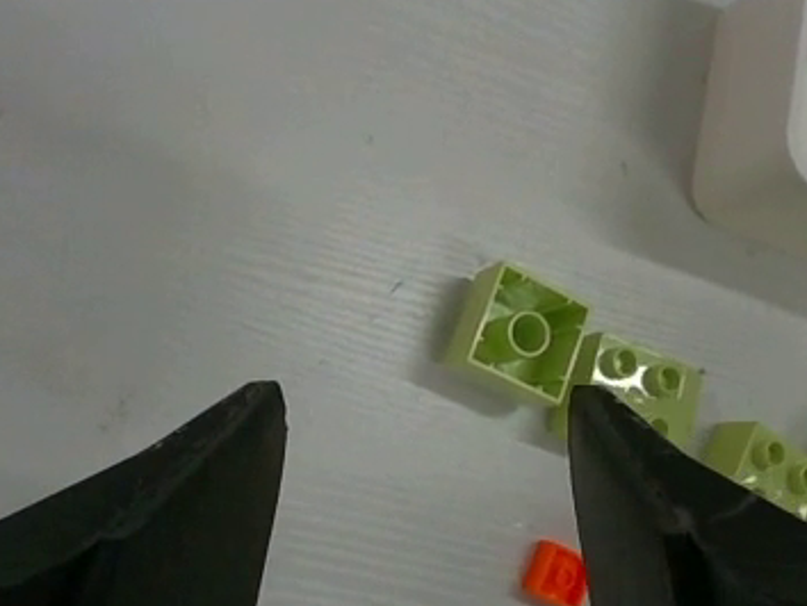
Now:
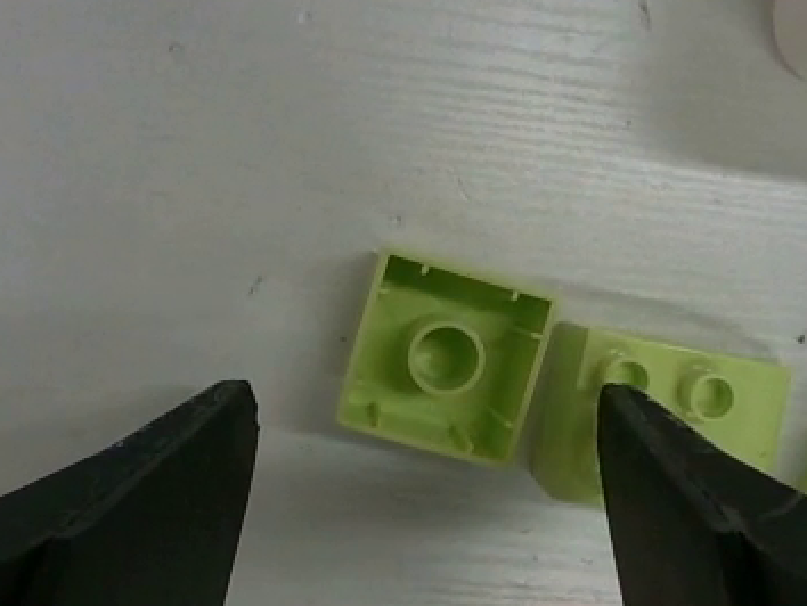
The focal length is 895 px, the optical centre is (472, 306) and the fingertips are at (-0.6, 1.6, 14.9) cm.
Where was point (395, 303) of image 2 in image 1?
[505, 295]
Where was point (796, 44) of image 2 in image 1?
[706, 198]
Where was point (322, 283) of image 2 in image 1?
[440, 289]
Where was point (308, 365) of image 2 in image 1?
[427, 336]
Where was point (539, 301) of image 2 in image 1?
[581, 307]
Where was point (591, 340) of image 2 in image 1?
[603, 339]
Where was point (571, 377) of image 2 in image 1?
[590, 361]
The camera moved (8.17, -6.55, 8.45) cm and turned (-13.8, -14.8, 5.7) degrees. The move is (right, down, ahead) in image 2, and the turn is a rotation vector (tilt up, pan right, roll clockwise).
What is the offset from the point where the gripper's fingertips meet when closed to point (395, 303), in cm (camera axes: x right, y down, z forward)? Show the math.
Match in image 1: (505, 295)
Lens distortion: small
Corrected for the turn = (505, 295) rotated by (13.8, 14.8, -5.7) degrees = (737, 52)
Parallax in x = 737 − 395 = 342 px
Pixels from centre = 737 − 472 = 265 px
Depth = (focal length × move right − pixels from centre × move ahead) / parallax = (895 × 8.17 − 265 × 8.45) / 342 = (7312.15 − 2239.25) / 342 = 5072.9 / 342 = 14.8 cm
Right of the camera = (x − centre x) × depth / focal length = (395 − 472) × 14.8 / 895 = -1.3 cm
Down from the camera = (y − centre y) × depth / focal length = (303 − 306) × 14.8 / 895 = 0.0 cm
Offset = (right, down, depth) − fingertips = (-1.3, 0.0, 14.8) − (-0.6, 1.6, 14.9) = (-0.7, -1.6, -0.1) cm
If I closed now, would that point be between the fingertips? maybe
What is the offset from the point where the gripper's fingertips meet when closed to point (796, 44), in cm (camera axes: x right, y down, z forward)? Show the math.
Match in image 1: (706, 198)
Lens distortion: small
Corrected for the turn = (706, 198) rotated by (13.8, 14.8, -5.7) degrees = (979, -100)
Parallax in x = 979 − 796 = 183 px
Pixels from centre = 979 − 472 = 507 px
Depth = (focal length × move right − pixels from centre × move ahead) / parallax = (895 × 8.17 − 507 × 8.45) / 183 = (7312.15 − 4284.15) / 183 = 3028 / 183 = 16.5 cm
Right of the camera = (x − centre x) × depth / focal length = (796 − 472) × 16.5 / 895 = 6.0 cm
Down from the camera = (y − centre y) × depth / focal length = (44 − 306) × 16.5 / 895 = -4.8 cm
Offset = (right, down, depth) − fingertips = (6.0, -4.8, 16.5) − (-0.6, 1.6, 14.9) = (6.6, -6.4, 1.6) cm
If I closed now, would that point be between the fingertips? no
